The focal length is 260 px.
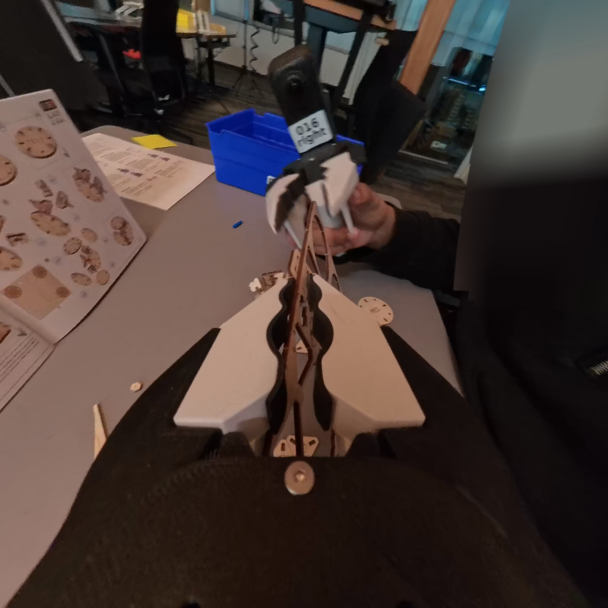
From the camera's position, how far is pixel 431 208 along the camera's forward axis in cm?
268.4

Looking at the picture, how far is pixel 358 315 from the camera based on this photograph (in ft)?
0.34

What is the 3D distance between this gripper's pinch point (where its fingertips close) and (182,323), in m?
0.20

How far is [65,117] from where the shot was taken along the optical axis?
0.26 metres

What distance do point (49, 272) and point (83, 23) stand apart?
235.8 centimetres

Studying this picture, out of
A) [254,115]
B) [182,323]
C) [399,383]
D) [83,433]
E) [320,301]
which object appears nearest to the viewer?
[399,383]

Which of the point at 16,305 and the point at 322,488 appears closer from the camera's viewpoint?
the point at 322,488

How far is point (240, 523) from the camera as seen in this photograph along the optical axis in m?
0.04

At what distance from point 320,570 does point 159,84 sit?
2.69m

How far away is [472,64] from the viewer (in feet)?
12.70

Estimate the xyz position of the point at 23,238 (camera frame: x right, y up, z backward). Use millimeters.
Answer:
(-245, 57, -223)

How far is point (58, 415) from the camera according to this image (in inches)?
8.29

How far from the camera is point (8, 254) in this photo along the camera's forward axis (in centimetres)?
21.2

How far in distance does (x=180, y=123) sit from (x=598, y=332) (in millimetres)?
3523

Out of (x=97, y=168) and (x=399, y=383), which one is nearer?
(x=399, y=383)

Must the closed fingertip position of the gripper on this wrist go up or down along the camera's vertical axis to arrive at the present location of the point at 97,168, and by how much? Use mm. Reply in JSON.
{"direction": "up", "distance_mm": 142}

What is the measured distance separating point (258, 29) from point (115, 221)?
619.0 cm

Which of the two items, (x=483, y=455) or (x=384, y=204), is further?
(x=384, y=204)

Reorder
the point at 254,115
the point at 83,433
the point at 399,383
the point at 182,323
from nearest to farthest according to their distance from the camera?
the point at 399,383 → the point at 83,433 → the point at 182,323 → the point at 254,115

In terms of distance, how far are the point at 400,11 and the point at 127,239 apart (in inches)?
218.04

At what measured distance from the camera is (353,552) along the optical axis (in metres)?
0.04

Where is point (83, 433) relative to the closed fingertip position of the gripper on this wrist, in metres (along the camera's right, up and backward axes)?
(-0.178, -0.119, -0.053)

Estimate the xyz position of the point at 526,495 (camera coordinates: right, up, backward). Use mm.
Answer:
(197, -170, -226)

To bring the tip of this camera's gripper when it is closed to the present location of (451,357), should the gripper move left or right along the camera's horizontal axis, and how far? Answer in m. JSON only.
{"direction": "right", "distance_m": 0.198}

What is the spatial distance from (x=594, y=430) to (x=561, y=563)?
10.4cm

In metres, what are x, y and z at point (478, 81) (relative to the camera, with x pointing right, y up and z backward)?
(2.650, 3.393, -3.885)

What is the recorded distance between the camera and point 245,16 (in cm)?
457.1
